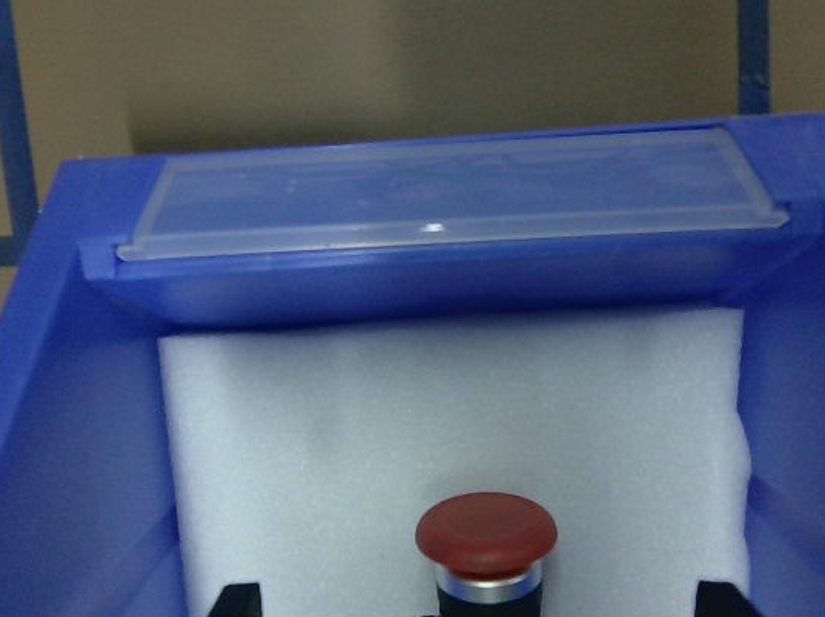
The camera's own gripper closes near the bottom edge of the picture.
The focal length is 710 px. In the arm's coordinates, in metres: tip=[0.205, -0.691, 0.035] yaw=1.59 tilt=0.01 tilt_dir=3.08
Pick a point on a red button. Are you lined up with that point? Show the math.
Red button: pixel (481, 534)
Where the gripper would land: (479, 564)
Error right in the image: about 0.001 m
Error up in the image: about 0.006 m
Image right, in the arm's axes = (cos(yaw), sin(yaw)) = (cos(1.59), sin(1.59)) = (-0.019, 1.000)
Image up, in the arm's axes = (-sin(yaw), cos(yaw)) = (-1.000, -0.019)
Move = error right * image right + error up * image up = 0.001 * (-0.019, 1.000) + 0.006 * (-1.000, -0.019) = (-0.006, 0.001) m
Target = tip + move = (0.205, -0.691) + (-0.006, 0.001) = (0.199, -0.690) m
Length of the move = sqrt((-0.006)^2 + 0.001^2) = 0.006 m
Lined up (within 0.02 m)? 0.006 < 0.02, so yes
